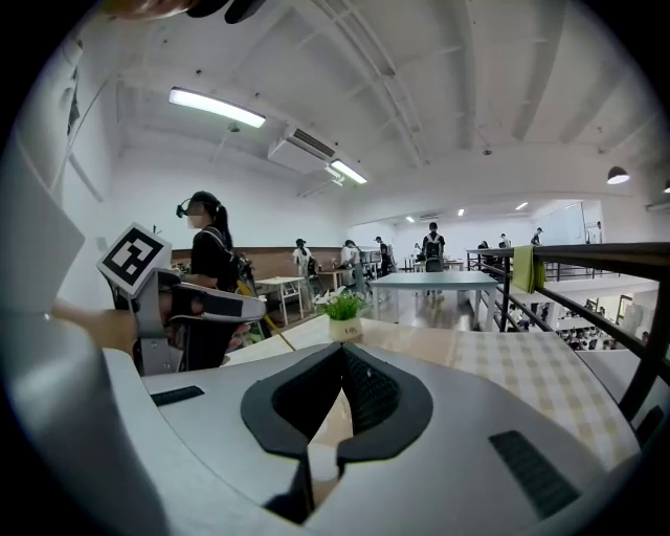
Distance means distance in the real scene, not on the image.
Question: Please compute the straight-line distance between the point at 210,217 and the point at 327,136. Use a full sentence.
Answer: Going straight from the point at 210,217 to the point at 327,136 covers 8.7ft.

Question: Is the point at 342,339 or is the point at 352,129 the farther one from the camera? Use a full sentence.
Answer: Looking at the point at 342,339 and the point at 352,129, the one further back is the point at 352,129.

Question: Quick one: depth of the point at 347,222? Use a full sentence.
Answer: The point at 347,222 has a depth from the camera of 14.6ft.

Question: The point at 210,217 — depth? Use a full sentence.
Answer: The distance between the lens and the point at 210,217 is 2.4ft.

Question: Guess how far the point at 459,157 is from the lens. Use a full sentence.
Answer: From the lens, the point at 459,157 is about 8.0ft away.

